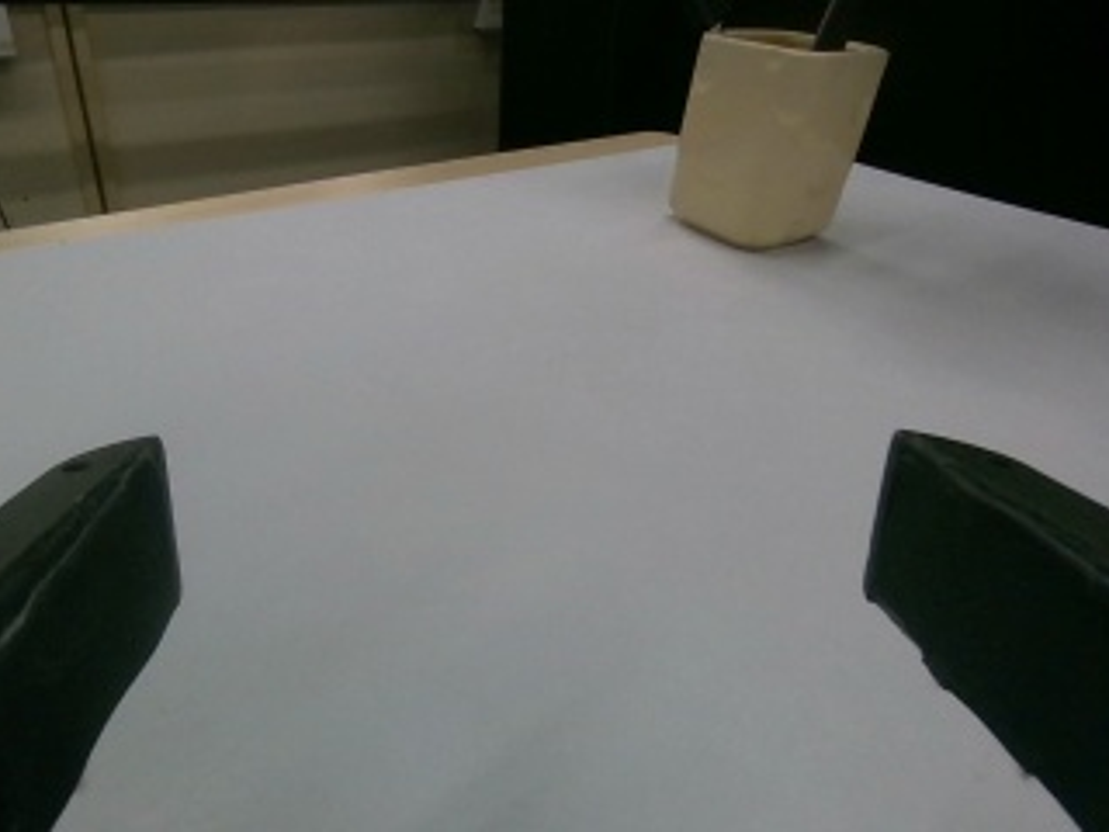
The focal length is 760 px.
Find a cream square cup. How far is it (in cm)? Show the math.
Location: (781, 98)
Edge pixels: (683, 115), (855, 158)
Size in the image = sqrt((855 - 683)^2 + (158 - 115)^2) = 177 px
Actual size ≈ 10.0 cm
Distance = focal length * actual size / size in the image = 760 * 10.0 / 177 = 42.9 cm
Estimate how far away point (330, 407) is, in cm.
28.5
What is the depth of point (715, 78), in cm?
41.9
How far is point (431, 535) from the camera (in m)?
0.231
